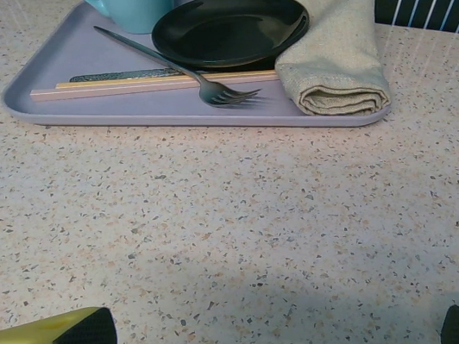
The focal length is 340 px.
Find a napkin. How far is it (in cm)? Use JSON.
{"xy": [329, 72], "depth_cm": 25.0}
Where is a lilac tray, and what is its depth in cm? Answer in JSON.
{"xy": [76, 49], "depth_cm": 32.4}
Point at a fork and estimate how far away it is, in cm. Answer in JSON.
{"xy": [216, 94], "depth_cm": 27.8}
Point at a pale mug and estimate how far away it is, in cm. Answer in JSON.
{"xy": [135, 9], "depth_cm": 32.5}
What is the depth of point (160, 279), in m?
0.183
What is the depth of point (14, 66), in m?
0.308
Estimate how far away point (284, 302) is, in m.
0.177
